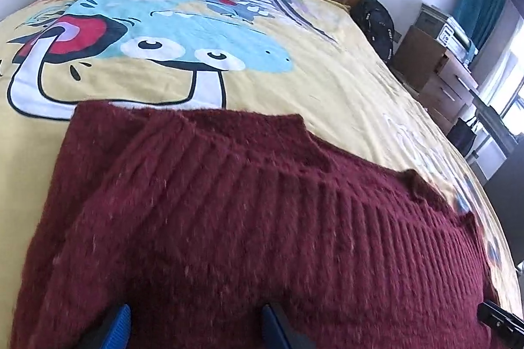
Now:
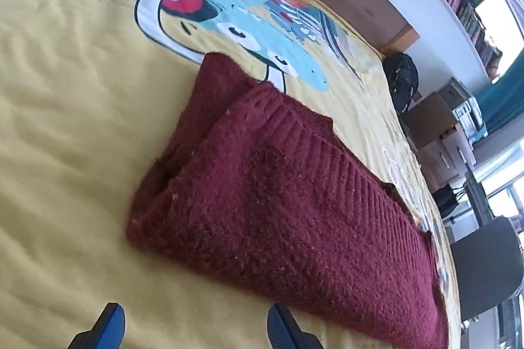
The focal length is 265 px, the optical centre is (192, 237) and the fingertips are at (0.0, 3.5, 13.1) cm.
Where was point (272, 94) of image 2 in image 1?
[170, 132]
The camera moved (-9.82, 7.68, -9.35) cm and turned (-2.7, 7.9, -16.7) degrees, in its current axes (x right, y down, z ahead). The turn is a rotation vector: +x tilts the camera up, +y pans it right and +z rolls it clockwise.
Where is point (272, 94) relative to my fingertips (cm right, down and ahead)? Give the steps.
Same point in image 1: (170, 132)
Lens distortion: too large to triangulate
Estimated depth: about 24.0 cm
Right of the camera: about 8.3 cm
Down from the camera: about -14.9 cm
Offset = (right, down, depth) - fingertips = (8.3, -14.9, 24.0) - (0.0, 3.5, 13.1) = (8.3, -18.4, 10.9) cm
Is that point where the fingertips would close? no
